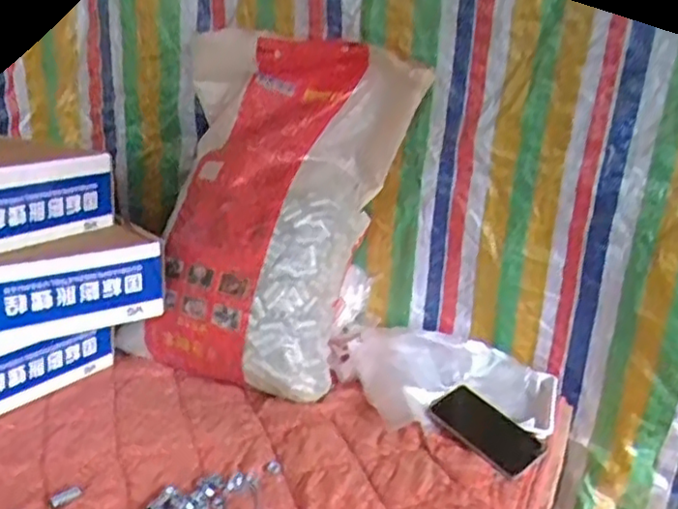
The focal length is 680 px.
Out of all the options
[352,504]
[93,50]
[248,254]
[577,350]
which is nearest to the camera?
[352,504]

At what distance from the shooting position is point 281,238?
902 millimetres

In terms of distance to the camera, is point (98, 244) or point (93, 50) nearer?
point (98, 244)

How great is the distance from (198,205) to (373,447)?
39.2 centimetres

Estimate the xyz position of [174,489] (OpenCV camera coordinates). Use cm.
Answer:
(-18.9, 26.9, 77.6)

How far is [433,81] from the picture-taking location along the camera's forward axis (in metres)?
0.88

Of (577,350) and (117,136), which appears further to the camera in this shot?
(117,136)

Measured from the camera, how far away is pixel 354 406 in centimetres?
92.6

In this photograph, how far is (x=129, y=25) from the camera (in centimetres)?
103.1

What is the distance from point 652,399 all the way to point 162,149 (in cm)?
82.3

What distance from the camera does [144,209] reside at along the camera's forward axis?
1151mm

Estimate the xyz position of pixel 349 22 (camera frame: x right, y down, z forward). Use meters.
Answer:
(0.014, -0.311, 0.906)

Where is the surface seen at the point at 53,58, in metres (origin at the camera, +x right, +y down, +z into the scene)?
(-0.441, -0.303, 1.045)

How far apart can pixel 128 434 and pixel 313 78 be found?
0.53 m

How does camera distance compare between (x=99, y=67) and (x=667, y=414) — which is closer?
(x=667, y=414)

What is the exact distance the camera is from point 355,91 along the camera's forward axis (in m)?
0.91

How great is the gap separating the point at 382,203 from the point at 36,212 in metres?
0.48

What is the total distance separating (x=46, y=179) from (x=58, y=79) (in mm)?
310

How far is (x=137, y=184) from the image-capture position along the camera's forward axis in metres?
1.14

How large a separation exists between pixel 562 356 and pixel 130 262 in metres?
0.63

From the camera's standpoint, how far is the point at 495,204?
3.046ft

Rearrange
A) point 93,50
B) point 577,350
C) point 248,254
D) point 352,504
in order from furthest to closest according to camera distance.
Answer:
point 93,50 → point 577,350 → point 248,254 → point 352,504

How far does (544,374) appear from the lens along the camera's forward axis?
1.02 meters
